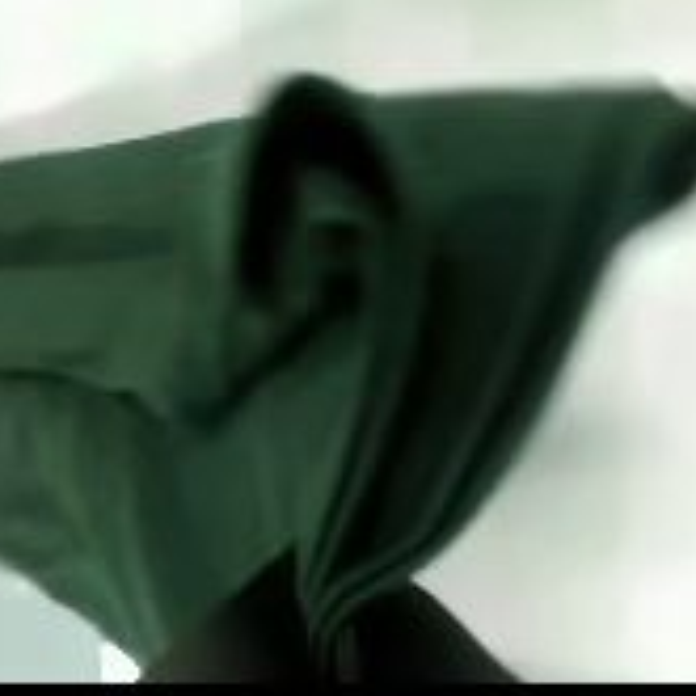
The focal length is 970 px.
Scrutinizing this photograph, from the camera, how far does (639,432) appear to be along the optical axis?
275 mm

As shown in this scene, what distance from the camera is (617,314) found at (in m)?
0.271

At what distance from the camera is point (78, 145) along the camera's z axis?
369 millimetres

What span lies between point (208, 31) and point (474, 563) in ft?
0.648

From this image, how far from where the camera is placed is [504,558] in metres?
0.308

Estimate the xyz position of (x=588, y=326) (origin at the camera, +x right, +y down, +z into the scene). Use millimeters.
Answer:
(68, -6, 276)

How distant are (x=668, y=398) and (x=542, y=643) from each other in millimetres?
93

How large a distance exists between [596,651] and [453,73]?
179 millimetres

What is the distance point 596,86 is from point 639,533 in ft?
0.413

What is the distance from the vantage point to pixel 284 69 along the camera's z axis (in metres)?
0.314

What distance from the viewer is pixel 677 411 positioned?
268 millimetres

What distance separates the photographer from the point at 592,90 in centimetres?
26.1

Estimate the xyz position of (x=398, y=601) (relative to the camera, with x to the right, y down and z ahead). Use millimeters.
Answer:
(8, 43, 161)

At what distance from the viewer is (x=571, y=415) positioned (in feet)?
0.933

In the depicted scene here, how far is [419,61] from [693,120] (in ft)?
0.264

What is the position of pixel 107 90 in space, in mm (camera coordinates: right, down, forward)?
(-89, -95, 358)

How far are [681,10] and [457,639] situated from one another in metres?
0.173

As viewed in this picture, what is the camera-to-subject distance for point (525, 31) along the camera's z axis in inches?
10.56
